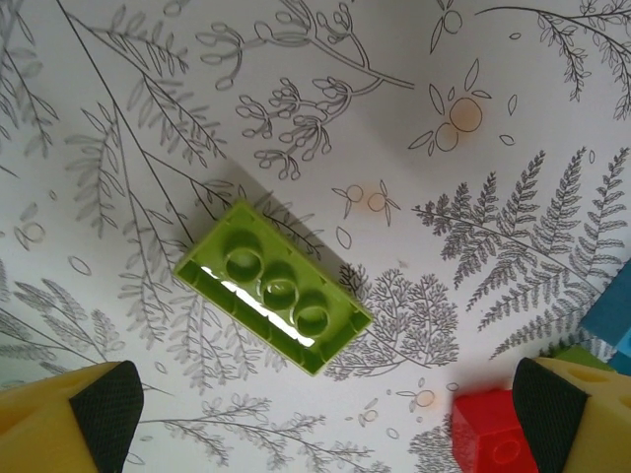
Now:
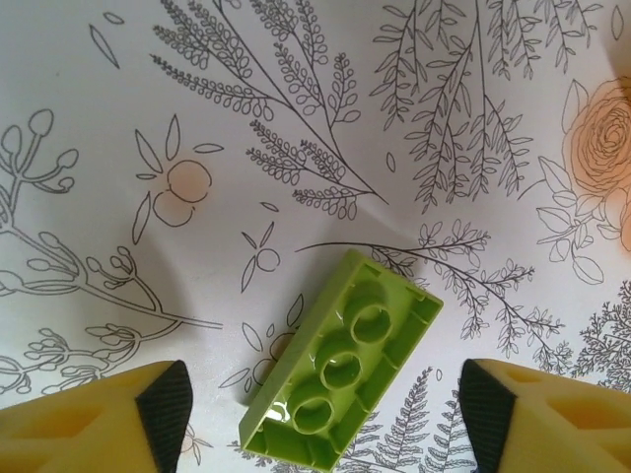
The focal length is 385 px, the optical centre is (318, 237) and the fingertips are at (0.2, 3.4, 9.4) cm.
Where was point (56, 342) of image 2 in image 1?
[291, 91]
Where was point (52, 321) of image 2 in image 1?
[290, 72]
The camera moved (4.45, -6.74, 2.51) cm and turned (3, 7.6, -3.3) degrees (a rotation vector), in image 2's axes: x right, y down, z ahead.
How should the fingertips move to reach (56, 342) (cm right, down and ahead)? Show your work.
Same point in image 1: (291, 91)
Lens distortion: small
Without the rotation = (291, 91) rotated by (-3, -7.6, 3.3) degrees = (248, 109)
Parallax in y = 109 - 342 = -233 px
Pixels from centre = 109 - 237 = -128 px
Depth = (focal length × move down - pixels from centre × move ahead) / parallax = (385 × (-6.74) - (-128) × 2.51) / (-233) = (-2594.9 - (-321.28)) / (-233) = -2273.62 / (-233) = 9.8 cm
Right of the camera = (x - centre x) × depth / focal length = (56 - 318) × 9.8 / 385 = -6.7 cm
Down from the camera = (y - centre y) × depth / focal length = (342 - 237) × 9.8 / 385 = 2.7 cm
From the fingertips = (right, down, depth) - fingertips = (-6.7, 2.7, 9.8) - (0.2, 3.4, 9.4) = (-6.9, -0.7, 0.4) cm
Would closing now pinch that exact spot? no
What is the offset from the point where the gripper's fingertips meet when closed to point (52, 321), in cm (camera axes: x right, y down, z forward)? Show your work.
Same point in image 1: (290, 72)
Lens distortion: small
Without the rotation = (290, 72) rotated by (-3, -7.6, 3.3) degrees = (248, 90)
Parallax in y = 90 - 321 = -231 px
Pixels from centre = 90 - 237 = -147 px
Depth = (focal length × move down - pixels from centre × move ahead) / parallax = (385 × (-6.74) - (-147) × 2.51) / (-231) = (-2594.9 - (-368.97)) / (-231) = -2225.93 / (-231) = 9.6 cm
Right of the camera = (x - centre x) × depth / focal length = (52 - 318) × 9.6 / 385 = -6.6 cm
Down from the camera = (y - centre y) × depth / focal length = (321 - 237) × 9.6 / 385 = 2.1 cm
From the fingertips = (right, down, depth) - fingertips = (-6.6, 2.1, 9.6) - (0.2, 3.4, 9.4) = (-6.8, -1.3, 0.2) cm
Would closing now pinch that exact spot? no
